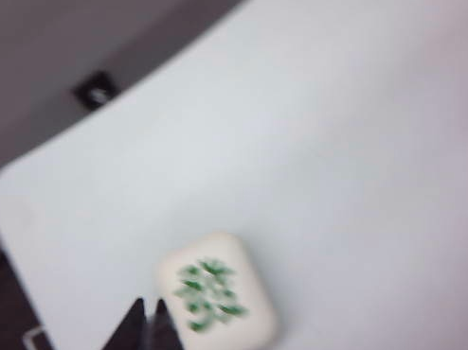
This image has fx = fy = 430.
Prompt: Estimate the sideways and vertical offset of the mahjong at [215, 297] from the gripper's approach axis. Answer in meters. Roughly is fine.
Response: 0.03 right / 0.21 down

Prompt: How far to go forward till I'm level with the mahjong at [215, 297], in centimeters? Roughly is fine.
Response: 19

